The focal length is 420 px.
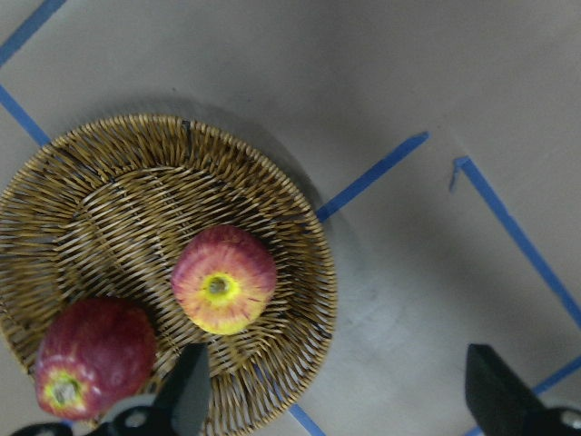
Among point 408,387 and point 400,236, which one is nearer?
point 400,236

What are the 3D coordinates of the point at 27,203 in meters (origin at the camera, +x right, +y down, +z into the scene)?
(-0.181, -0.010, 0.285)

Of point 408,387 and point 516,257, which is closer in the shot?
point 516,257

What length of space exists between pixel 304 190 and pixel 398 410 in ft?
0.680

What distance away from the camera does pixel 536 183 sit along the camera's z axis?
0.321 m

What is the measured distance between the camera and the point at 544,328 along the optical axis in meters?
0.347

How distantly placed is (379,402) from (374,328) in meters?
0.069

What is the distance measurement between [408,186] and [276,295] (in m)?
0.133

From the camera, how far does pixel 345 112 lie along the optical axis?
0.306 meters

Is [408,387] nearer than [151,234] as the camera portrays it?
No

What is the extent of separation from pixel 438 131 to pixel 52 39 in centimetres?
28.2

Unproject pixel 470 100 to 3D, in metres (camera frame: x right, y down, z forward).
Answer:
(0.128, -0.085, 0.306)

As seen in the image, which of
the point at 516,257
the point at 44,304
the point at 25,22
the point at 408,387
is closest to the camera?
the point at 25,22

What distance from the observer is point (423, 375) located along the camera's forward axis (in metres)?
0.353

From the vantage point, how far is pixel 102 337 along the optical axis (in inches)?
10.80

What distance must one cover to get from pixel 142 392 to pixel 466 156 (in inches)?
12.32

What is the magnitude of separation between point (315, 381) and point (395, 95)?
23.7cm

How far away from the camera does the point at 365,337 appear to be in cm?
34.4

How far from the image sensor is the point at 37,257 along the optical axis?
1.004ft

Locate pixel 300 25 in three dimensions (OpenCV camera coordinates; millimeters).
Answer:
(4, -133, 292)

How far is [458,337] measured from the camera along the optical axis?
13.63 inches

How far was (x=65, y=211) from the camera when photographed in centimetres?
30.3

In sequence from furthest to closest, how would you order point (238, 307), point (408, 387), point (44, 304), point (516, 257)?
1. point (408, 387)
2. point (516, 257)
3. point (44, 304)
4. point (238, 307)
